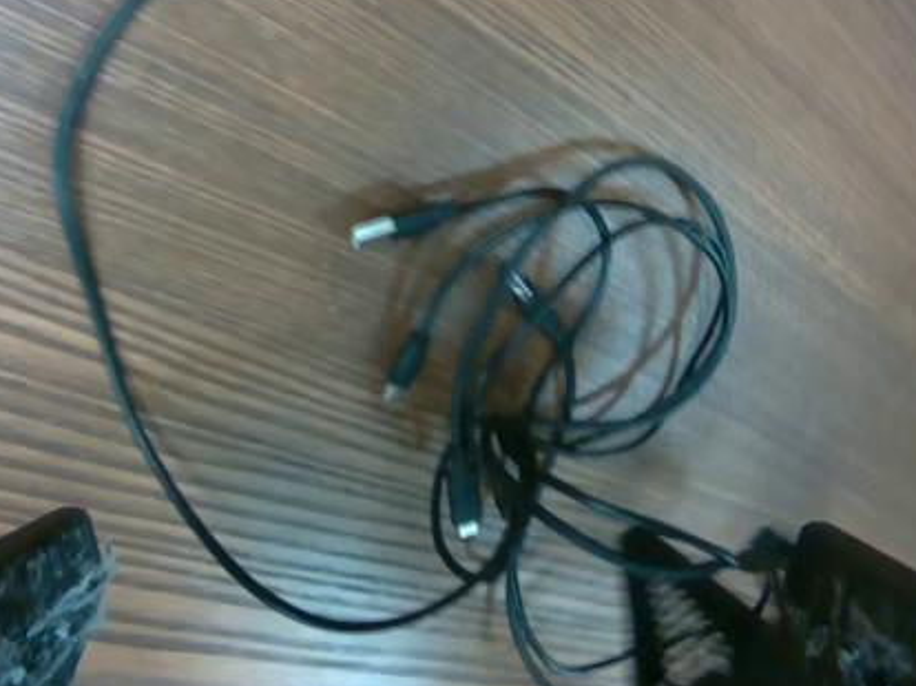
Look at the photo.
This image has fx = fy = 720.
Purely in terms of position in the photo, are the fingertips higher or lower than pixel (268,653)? higher
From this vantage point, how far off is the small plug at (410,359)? 25.5 cm
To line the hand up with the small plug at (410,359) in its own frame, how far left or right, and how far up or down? 1.5 cm left; 6.0 cm down
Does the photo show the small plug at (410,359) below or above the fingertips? above
